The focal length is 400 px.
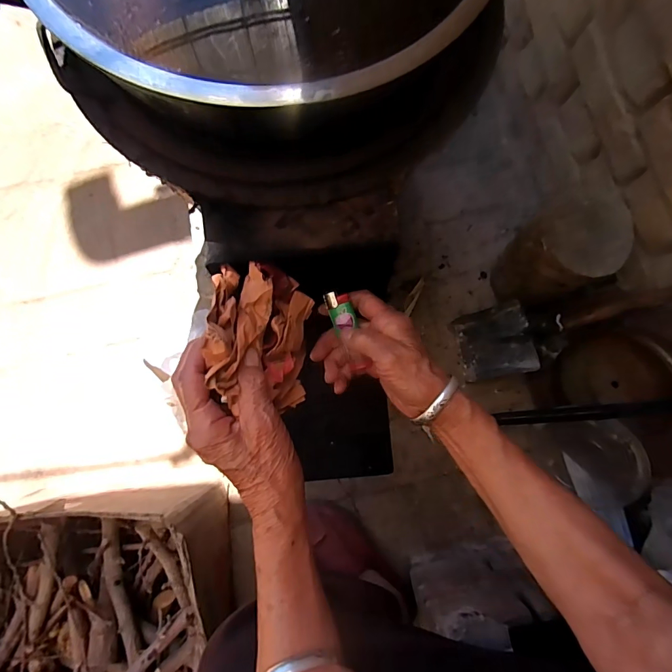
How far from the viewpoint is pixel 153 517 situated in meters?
0.467

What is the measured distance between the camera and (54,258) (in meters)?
0.756

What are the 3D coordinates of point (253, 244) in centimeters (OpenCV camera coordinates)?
(-6.7, -7.4, 32.2)

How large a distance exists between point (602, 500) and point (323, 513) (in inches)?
18.15

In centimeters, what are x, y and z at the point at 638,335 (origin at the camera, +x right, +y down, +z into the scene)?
(41.7, 0.0, 54.7)

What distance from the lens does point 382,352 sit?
338 mm

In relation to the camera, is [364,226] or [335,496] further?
[335,496]

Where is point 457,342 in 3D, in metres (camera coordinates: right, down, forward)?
(0.229, 0.012, 0.748)

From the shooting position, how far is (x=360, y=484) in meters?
0.706

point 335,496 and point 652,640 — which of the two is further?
point 335,496

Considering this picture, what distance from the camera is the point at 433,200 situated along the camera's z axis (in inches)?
31.51

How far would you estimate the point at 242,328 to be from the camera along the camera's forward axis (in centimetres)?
29.7

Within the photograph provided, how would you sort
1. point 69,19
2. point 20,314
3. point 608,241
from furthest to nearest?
1. point 20,314
2. point 608,241
3. point 69,19

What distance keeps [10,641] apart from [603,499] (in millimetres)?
901

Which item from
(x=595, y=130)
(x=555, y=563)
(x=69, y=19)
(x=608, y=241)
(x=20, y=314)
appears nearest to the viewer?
(x=69, y=19)

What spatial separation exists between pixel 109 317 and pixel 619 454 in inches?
35.02

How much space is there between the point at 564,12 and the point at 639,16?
154mm

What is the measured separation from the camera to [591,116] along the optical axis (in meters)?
0.611

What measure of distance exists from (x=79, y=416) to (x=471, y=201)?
86.7 centimetres

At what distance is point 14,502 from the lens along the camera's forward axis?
2.176 ft

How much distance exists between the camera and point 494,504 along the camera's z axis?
32.4 centimetres

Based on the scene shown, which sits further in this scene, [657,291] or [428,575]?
[428,575]

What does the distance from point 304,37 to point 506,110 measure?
1.778 ft
